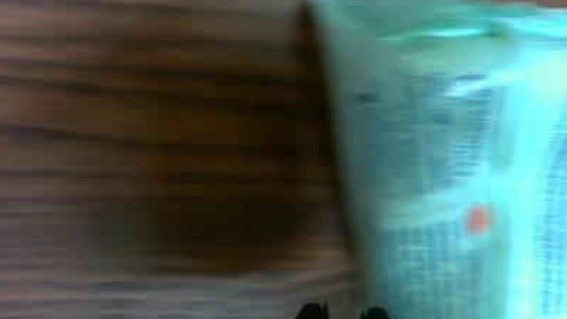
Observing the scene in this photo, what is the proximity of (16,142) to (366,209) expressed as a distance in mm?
73

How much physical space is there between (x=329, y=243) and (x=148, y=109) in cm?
5.0

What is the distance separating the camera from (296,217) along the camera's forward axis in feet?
0.360

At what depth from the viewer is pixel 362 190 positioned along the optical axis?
0.104m

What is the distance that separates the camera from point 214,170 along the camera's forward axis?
105 millimetres

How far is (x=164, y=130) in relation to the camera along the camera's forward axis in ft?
0.336

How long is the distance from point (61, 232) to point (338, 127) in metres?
0.063

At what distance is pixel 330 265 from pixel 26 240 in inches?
2.59

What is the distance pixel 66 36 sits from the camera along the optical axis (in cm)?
9.7

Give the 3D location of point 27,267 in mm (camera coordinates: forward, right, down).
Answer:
(106, -53, 23)

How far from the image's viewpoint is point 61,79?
98 millimetres

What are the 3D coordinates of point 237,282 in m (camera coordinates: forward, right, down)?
(0.112, -0.010, 0.029)

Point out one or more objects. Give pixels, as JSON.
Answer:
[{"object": "pale green packet", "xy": [526, 190]}]

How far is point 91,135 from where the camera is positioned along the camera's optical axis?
3.99 inches

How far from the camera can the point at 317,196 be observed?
109 millimetres
